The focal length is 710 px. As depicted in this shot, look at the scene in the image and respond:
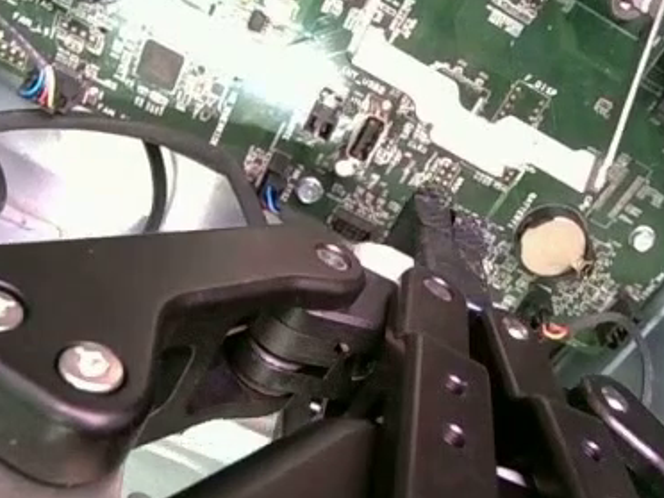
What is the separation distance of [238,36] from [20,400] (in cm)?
14.6

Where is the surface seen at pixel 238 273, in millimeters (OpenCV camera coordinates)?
(-13, 4, 99)

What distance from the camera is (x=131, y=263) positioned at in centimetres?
9.0

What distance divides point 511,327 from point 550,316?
93mm

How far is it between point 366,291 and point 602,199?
0.372 feet

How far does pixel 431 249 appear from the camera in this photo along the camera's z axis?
14.1 centimetres

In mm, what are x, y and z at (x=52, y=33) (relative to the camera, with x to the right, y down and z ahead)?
(-75, -58, 199)

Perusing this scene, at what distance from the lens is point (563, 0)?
17.9 centimetres

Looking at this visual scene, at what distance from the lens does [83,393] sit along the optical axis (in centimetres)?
6.8

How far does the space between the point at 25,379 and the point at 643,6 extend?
169 millimetres

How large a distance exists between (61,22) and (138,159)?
0.047m

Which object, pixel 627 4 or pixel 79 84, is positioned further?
pixel 79 84

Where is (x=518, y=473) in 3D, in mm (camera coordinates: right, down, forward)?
(25, 31, 93)

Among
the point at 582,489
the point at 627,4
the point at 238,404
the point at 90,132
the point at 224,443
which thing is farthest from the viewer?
the point at 90,132

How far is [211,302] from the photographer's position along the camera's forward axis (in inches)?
3.67

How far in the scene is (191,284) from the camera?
92 mm

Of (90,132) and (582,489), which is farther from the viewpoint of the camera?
(90,132)

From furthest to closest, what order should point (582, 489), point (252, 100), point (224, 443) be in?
point (252, 100) > point (224, 443) > point (582, 489)

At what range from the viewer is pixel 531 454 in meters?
0.093

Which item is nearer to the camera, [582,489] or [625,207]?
[582,489]

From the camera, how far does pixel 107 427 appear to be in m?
0.067

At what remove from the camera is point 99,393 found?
0.069 m

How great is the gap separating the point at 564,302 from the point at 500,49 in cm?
8.4
